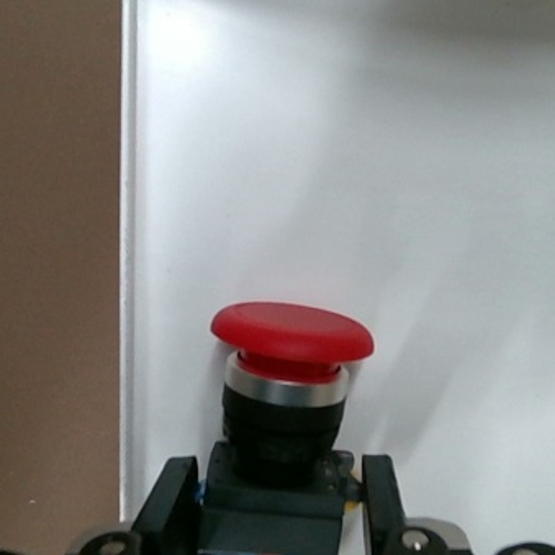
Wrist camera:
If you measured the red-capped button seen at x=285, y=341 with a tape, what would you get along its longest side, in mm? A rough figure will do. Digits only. 35
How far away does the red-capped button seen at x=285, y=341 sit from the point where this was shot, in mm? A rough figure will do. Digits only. 133
